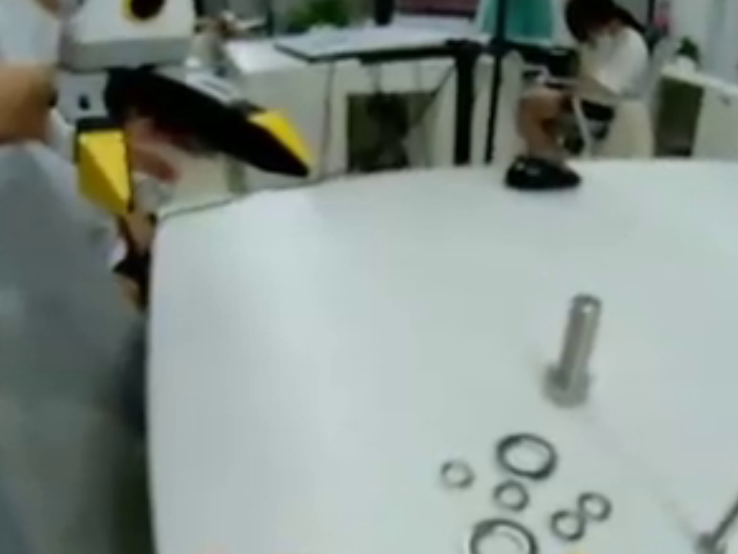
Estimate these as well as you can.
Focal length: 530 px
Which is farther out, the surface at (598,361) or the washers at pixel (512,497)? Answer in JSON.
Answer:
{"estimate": "surface at (598,361)"}
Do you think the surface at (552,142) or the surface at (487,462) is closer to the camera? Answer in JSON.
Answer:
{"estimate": "surface at (487,462)"}
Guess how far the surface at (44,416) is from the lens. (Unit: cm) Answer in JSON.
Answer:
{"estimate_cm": 23.9}
